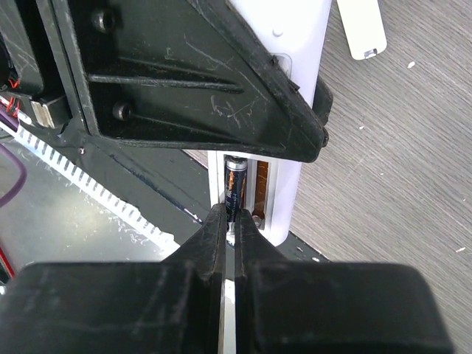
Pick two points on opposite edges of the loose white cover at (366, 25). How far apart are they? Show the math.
Physical size: about 2.8 cm
Edges: (344, 31), (381, 22)
Size in the image = sqrt((381 - 344)^2 + (31 - 22)^2) = 38 px
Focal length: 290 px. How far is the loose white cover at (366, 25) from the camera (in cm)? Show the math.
Distance from the camera = focal length * physical size / size in the image = 290 * 2.8 / 38 = 21.4 cm
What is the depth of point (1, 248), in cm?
43.3
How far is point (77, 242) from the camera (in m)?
0.393
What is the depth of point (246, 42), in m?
0.084
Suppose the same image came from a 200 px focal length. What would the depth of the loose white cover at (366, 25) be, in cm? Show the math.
Distance from the camera = focal length * physical size / size in the image = 200 * 2.8 / 38 = 14.7 cm
